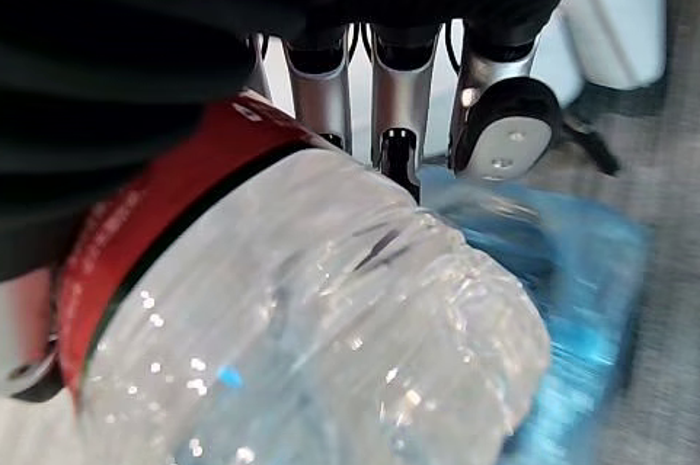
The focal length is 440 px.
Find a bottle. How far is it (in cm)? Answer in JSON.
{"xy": [283, 336], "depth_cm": 7.2}
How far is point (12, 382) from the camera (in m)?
0.086
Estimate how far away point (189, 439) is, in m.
0.069
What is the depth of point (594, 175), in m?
0.578
